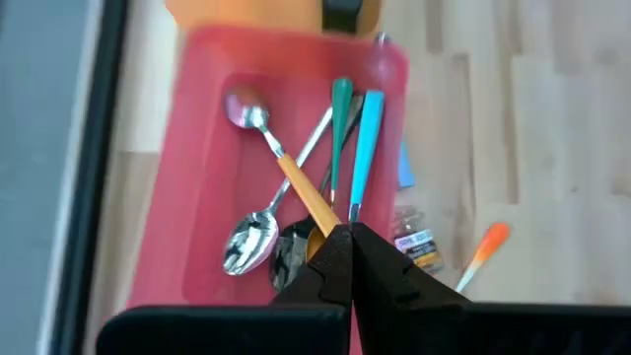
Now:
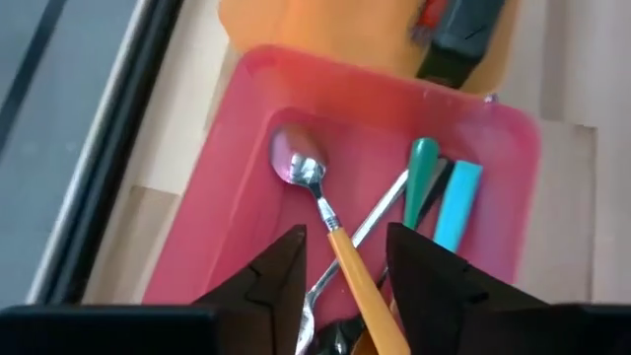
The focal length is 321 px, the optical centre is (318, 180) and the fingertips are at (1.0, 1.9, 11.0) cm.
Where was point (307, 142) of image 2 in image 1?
[252, 97]
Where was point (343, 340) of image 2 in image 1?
[301, 233]
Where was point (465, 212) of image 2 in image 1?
[376, 130]
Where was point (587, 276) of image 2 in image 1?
[469, 165]
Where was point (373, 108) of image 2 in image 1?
[297, 61]
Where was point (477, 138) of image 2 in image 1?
[376, 72]
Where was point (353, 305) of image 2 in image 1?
[304, 209]
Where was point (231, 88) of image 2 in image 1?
[186, 62]
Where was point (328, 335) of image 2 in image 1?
[289, 232]
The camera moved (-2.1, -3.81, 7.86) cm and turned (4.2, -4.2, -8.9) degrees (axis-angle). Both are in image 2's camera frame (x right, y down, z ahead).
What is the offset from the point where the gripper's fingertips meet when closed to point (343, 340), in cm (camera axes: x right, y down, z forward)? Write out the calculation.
Same point in image 1: (301, 233)
Lens distortion: small
Corrected for the turn = (301, 233) rotated by (-4.2, 4.2, 8.9) degrees = (314, 256)
Shift in y = 256 - 340 = -84 px
Pixels from centre = 256 - 180 = 76 px
Depth = (focal length · move down - pixels from centre · move ahead) / shift = (321 · (-3.81) - 76 · 7.86) / (-84) = (-1223.01 - 597.36) / (-84) = -1820.37 / (-84) = 21.7 cm
Right of the camera = (x - centre x) · depth / focal length = (343 - 318) · 21.7 / 321 = 1.7 cm
Down from the camera = (y - centre y) · depth / focal length = (340 - 180) · 21.7 / 321 = 10.8 cm
From the fingertips = (right, down, depth) - fingertips = (1.7, 10.8, 21.7) - (1.0, 1.9, 11.0) = (0.7, 8.9, 10.7) cm
Between the fingers? no
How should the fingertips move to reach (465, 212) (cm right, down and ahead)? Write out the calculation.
Same point in image 1: (376, 130)
Lens distortion: small
Corrected for the turn = (376, 130) rotated by (-4.2, 4.2, 8.9) degrees = (405, 165)
Shift in x = 405 - 465 = -60 px
Pixels from centre = 405 - 318 = 87 px
Depth = (focal length · move right - pixels from centre · move ahead) / shift = (321 · (-2.1) - 87 · 7.86) / (-60) = (-674.1 - 683.82) / (-60) = -1357.92 / (-60) = 22.6 cm
Right of the camera = (x - centre x) · depth / focal length = (465 - 318) · 22.6 / 321 = 10.3 cm
Down from the camera = (y - centre y) · depth / focal length = (212 - 180) · 22.6 / 321 = 2.3 cm
From the fingertips = (right, down, depth) - fingertips = (10.3, 2.3, 22.6) - (1.0, 1.9, 11.0) = (9.3, 0.4, 11.6) cm
Between the fingers? no
